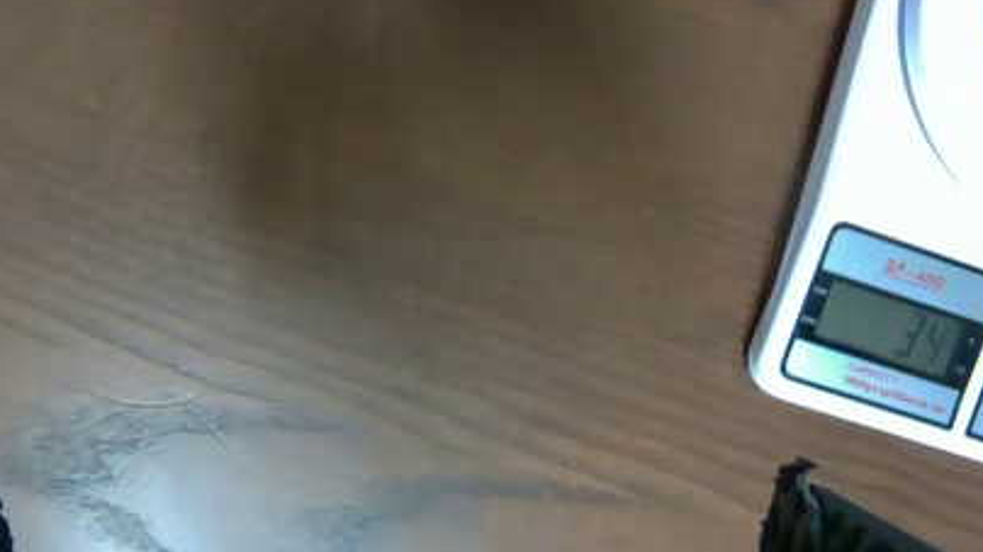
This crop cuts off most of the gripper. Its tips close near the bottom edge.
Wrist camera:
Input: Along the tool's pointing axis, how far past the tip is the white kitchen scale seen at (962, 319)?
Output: Roughly 15.8 cm ahead of the tips.
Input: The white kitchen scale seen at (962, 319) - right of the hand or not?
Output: yes
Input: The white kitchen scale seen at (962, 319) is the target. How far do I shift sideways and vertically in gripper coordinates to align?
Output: It's 19.5 cm to the right and 6.6 cm down.
